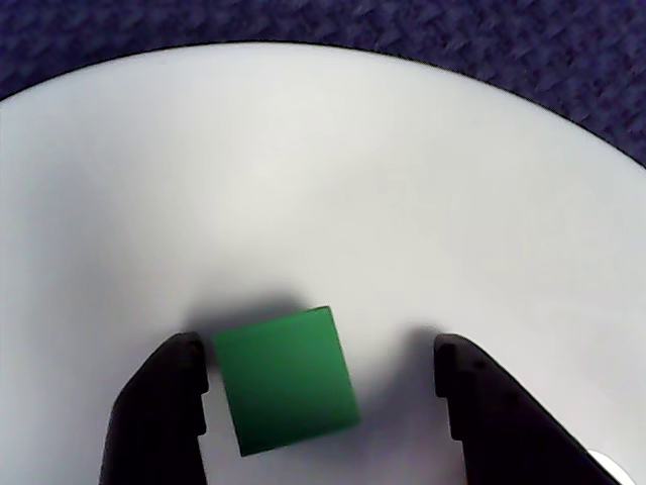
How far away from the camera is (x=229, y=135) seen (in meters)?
0.10

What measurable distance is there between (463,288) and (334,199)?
3.3cm

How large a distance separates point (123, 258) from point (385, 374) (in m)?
0.06

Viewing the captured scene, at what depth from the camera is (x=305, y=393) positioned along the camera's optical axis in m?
0.09

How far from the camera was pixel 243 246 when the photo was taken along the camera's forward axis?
4.40 inches

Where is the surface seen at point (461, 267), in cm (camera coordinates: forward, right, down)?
(11.6, 2.1, 0.6)

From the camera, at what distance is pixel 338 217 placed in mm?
113

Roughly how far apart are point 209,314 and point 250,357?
24mm

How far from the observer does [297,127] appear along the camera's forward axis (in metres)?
0.11

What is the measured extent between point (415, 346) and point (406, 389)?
0.033ft

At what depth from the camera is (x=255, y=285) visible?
4.46 inches

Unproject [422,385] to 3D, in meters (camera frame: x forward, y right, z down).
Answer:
(0.119, 0.013, 0.032)

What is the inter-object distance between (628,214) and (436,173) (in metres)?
0.04

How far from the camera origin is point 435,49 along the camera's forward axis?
0.447ft

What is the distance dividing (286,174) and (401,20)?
2.19 inches

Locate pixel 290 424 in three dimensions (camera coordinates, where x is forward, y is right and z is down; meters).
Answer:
(0.091, -0.013, 0.032)

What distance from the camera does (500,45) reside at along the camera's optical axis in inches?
5.41

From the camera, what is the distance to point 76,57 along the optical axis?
0.11m
